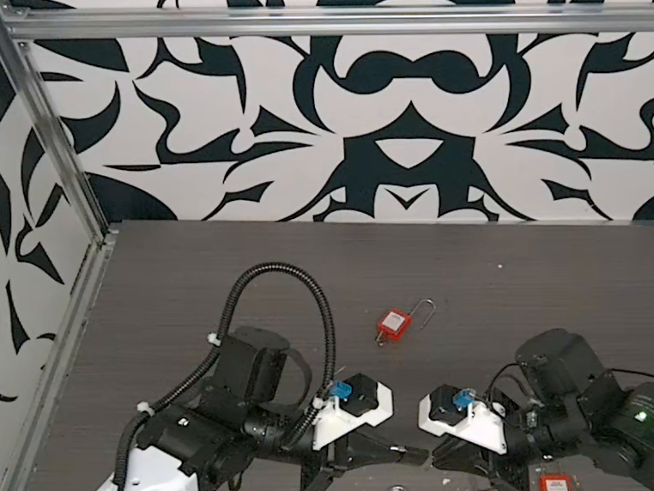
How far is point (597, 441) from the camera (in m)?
0.569
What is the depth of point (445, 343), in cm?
106.9
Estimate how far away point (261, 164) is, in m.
1.178
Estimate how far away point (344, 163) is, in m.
1.184
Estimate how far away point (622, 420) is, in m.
0.558
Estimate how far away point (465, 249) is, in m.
1.236
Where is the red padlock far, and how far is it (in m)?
(395, 322), 1.081 m
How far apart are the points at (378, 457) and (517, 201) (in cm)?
70.6
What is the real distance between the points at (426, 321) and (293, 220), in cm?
35.7
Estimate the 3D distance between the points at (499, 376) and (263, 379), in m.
0.233
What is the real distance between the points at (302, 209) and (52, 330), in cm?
49.9
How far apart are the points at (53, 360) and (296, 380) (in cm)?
66.6
